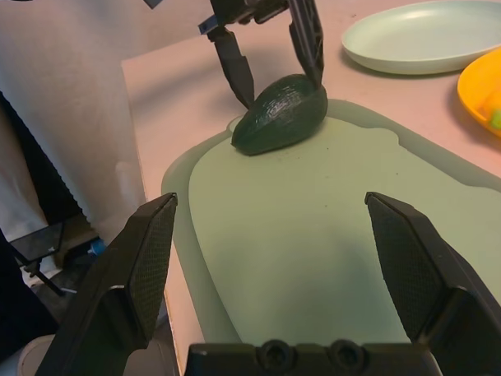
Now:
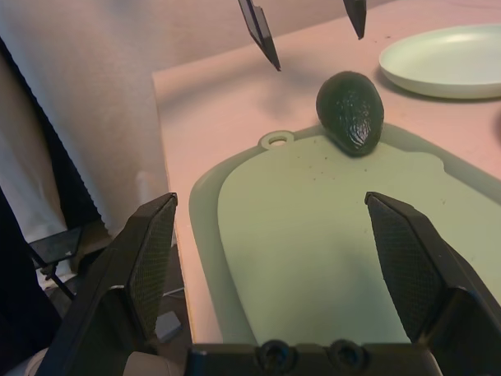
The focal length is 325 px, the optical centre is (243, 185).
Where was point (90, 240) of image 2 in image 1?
[73, 235]
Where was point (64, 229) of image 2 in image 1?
[45, 225]
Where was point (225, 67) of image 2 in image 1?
[194, 52]
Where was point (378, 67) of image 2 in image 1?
[341, 47]
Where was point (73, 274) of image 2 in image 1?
[58, 270]
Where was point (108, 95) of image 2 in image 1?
[78, 87]
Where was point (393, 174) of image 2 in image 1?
[352, 150]
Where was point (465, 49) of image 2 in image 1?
[423, 26]
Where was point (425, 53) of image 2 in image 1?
[386, 31]
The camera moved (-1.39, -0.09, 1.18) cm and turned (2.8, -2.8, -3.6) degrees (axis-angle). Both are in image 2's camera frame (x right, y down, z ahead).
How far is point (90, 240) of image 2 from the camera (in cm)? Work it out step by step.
Same point in image 1: (73, 235)
Lens distortion: small
Corrected for the turn = (73, 235) rotated by (-2.8, 2.8, 3.6) degrees = (88, 240)
Shift in x = 88 - 90 = -2 px, too small to triangulate
Depth ≈ 121.8 cm
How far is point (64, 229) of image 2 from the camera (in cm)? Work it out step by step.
Same point in image 1: (45, 225)
Lens distortion: small
Corrected for the turn = (45, 225) rotated by (-2.8, 2.8, 3.6) degrees = (62, 228)
Shift in x = 62 - 64 = -2 px, too small to triangulate
Depth ≈ 119.1 cm
